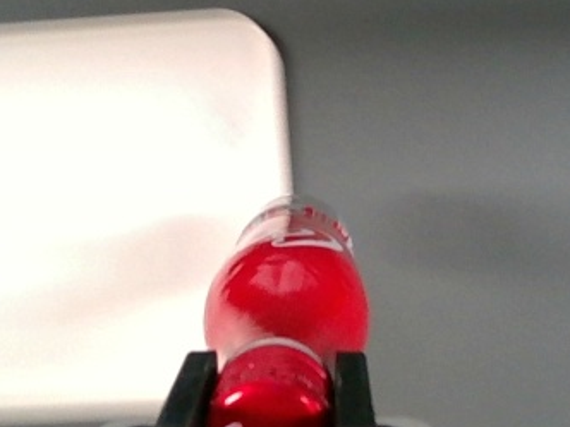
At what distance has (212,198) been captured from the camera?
1.440 ft

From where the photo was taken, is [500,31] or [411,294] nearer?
[500,31]

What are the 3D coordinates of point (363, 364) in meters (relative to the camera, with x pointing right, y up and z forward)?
(0.017, -0.032, 0.142)

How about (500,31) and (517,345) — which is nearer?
(500,31)

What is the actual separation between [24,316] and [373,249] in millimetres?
240

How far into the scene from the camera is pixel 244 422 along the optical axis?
129 millimetres

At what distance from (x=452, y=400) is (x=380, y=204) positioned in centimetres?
14.4

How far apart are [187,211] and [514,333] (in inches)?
9.18

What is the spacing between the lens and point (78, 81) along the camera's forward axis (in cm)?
43.1

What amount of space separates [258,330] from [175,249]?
286 millimetres

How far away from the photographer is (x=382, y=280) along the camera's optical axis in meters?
0.44

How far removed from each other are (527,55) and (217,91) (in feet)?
0.67

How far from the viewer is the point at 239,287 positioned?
0.594 ft

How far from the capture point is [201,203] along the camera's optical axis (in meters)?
0.44

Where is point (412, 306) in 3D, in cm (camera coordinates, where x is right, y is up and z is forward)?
(8.6, -6.1, 44.6)

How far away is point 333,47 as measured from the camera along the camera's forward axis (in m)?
0.42

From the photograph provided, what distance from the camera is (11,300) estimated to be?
0.46 metres

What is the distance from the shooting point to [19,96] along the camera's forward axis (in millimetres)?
435

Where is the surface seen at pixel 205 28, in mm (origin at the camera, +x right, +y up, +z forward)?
(-51, 120, 421)

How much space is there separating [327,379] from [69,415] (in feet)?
1.26
